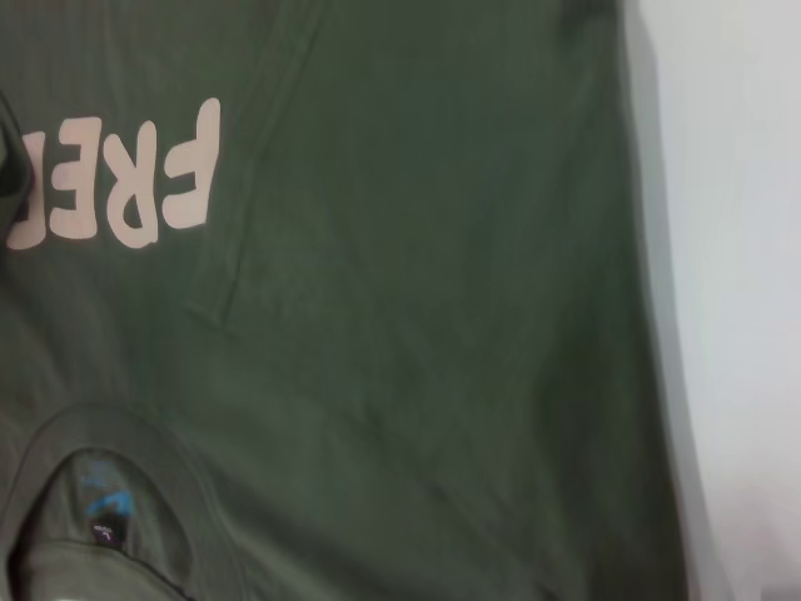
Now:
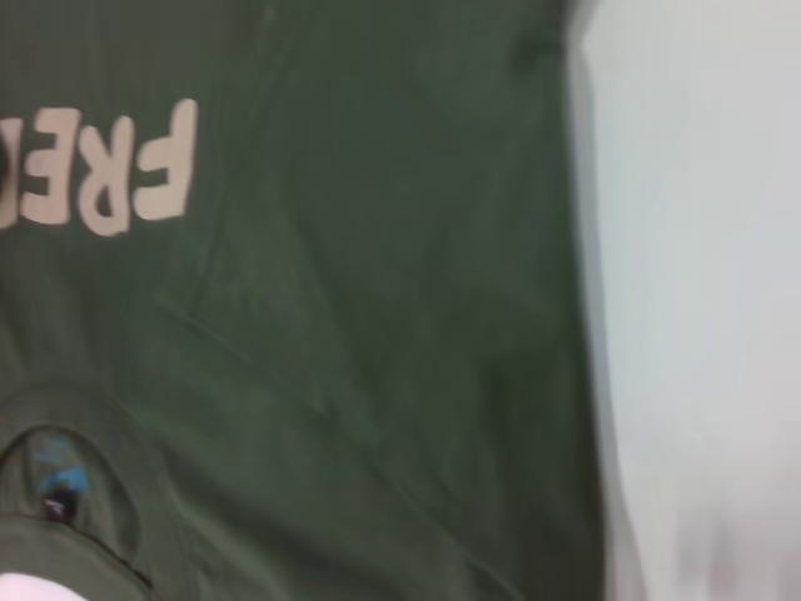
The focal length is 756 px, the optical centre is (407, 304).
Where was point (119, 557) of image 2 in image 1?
[172, 583]
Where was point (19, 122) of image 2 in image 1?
[42, 135]
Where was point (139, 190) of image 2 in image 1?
[167, 198]
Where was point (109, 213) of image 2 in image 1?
[138, 224]
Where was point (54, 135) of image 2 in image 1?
[78, 147]
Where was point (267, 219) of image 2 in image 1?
[299, 218]
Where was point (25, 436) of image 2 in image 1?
[70, 459]
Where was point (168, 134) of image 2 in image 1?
[194, 137]
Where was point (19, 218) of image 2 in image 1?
[48, 235]
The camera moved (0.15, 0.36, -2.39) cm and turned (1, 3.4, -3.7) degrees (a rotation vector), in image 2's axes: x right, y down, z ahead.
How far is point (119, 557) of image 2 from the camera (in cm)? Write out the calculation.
In image 1: (172, 583)
Lens distortion: small
With the camera's turn undone = (172, 583) rotated by (-1, -3.4, 3.7) degrees = (101, 587)
Parallax in y = 587 - 557 = 30 px
Pixels from centre = 587 - 304 = 283 px
Depth = (focal length * move down - pixels from centre * move ahead) / parallax = (756 * 0.36 - 283 * (-2.39)) / 30 = (272.16 - (-676.37)) / 30 = 948.53 / 30 = 31.6 cm
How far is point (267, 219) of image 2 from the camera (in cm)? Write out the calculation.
In image 1: (299, 218)
Lens distortion: small
With the camera's turn undone = (299, 218) rotated by (-1, -3.4, 3.7) degrees = (258, 222)
Parallax in x = 258 - 267 = -9 px, too small to triangulate
Depth: about 28.9 cm
